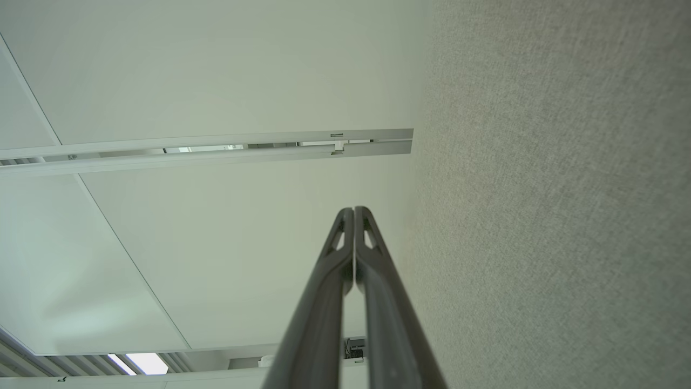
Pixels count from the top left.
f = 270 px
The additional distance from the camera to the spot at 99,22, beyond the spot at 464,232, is 0.322m.
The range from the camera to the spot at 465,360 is 0.270m.
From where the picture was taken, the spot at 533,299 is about 0.175m away.
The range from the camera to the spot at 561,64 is 0.144m.
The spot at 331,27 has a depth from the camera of 0.614m.
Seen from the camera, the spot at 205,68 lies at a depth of 0.648m.
